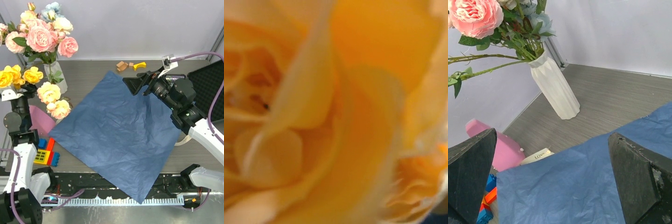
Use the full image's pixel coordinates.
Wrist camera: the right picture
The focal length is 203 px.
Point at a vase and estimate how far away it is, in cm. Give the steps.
Position in the image: (556, 88)
Edge pixels: (544, 94), (566, 80)
Apparent span = sqrt((566 - 544)^2 + (94 - 80)^2) = 26 px
True span: about 7.8 cm
Depth = focal length * true span / apparent span = 203 * 7.8 / 26 = 60.9 cm
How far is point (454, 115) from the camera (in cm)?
74.3
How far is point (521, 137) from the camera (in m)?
0.725
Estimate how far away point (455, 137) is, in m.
0.765
